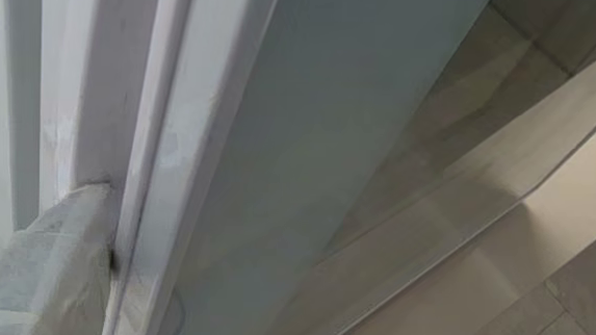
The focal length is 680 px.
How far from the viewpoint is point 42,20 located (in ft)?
0.473

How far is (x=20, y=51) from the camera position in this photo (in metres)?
0.152

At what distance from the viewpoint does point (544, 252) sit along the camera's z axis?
502 mm

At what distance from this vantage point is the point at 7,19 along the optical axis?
0.147 meters

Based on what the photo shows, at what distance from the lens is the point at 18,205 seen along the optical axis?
188 millimetres

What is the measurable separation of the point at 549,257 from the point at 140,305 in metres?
0.408

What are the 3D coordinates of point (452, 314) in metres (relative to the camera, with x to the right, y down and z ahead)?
(0.105, 0.099, 0.448)

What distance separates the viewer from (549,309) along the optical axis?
1.672 meters

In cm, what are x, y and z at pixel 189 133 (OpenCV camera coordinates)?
(-2.1, -0.7, 13.6)

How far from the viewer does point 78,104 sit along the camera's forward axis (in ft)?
0.450

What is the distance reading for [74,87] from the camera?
13.6 centimetres

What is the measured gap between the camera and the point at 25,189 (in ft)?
0.610

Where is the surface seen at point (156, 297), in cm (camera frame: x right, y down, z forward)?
(-3.4, 3.1, 16.0)

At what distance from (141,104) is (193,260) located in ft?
0.154
